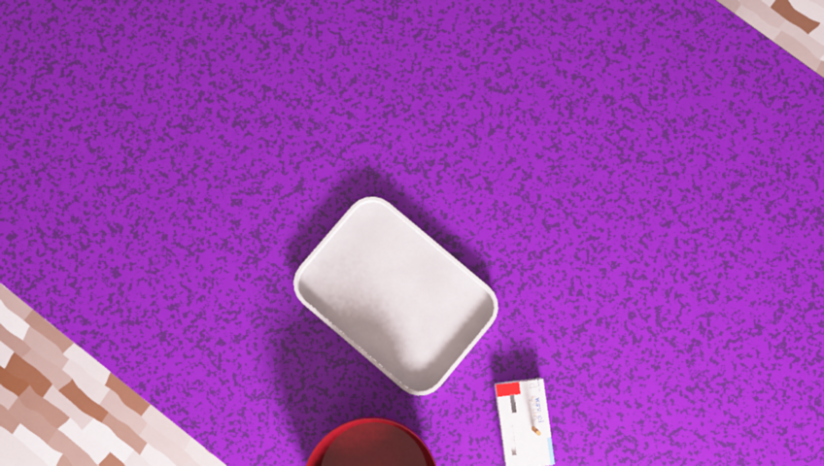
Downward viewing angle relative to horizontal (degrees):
84
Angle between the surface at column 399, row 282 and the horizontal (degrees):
0
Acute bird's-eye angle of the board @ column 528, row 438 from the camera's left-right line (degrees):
83
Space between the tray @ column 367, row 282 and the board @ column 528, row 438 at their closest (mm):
46
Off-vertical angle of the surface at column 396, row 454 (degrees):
90
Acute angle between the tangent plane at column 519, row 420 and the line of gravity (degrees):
90
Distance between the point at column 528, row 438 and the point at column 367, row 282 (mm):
247
